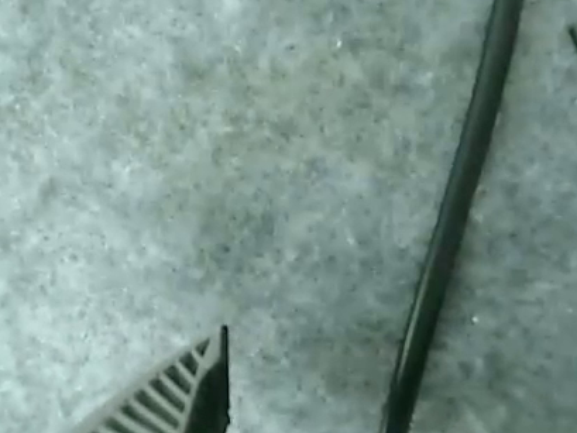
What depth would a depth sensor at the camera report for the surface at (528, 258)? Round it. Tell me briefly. About 12 centimetres.
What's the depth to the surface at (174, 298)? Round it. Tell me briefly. Estimated at 13 centimetres.
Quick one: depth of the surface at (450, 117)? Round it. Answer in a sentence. That's 12 centimetres.
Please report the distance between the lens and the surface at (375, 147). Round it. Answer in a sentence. The depth is 13 centimetres.
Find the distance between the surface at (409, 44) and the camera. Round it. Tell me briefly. Somewhere near 13 centimetres.
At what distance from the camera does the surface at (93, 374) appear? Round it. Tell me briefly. Around 14 centimetres.
